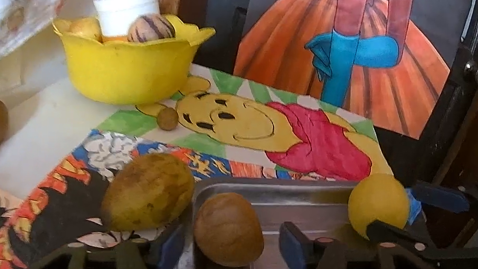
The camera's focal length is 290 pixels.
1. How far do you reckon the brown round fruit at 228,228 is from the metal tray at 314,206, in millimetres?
Straight line: 116 millimetres.
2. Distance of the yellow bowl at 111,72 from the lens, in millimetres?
It's about 293 millimetres away.
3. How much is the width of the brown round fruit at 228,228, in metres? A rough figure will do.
Approximately 0.04 metres.
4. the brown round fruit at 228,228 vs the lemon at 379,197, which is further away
The lemon lies farther out.
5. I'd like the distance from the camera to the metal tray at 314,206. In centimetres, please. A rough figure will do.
It's roughly 26 centimetres from the lens.
